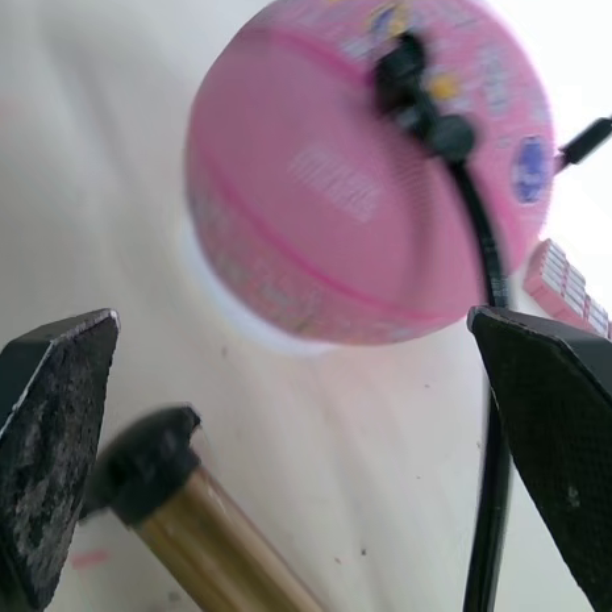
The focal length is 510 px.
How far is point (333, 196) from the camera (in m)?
0.19
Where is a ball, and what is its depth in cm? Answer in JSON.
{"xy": [342, 213], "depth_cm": 18.8}
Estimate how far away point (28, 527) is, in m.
0.06
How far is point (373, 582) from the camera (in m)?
0.21
